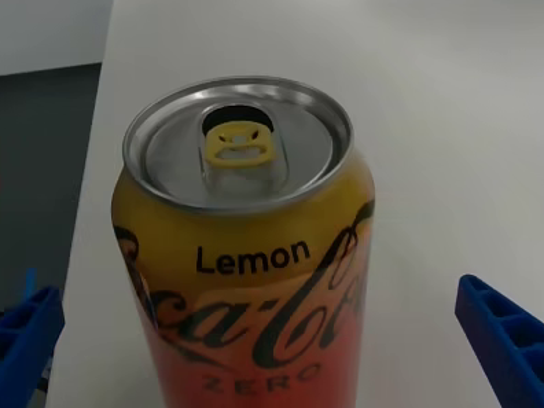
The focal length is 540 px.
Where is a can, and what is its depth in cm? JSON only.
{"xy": [243, 243], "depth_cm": 11.0}
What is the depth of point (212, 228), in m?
0.111
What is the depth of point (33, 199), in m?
1.525
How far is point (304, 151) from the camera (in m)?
0.126
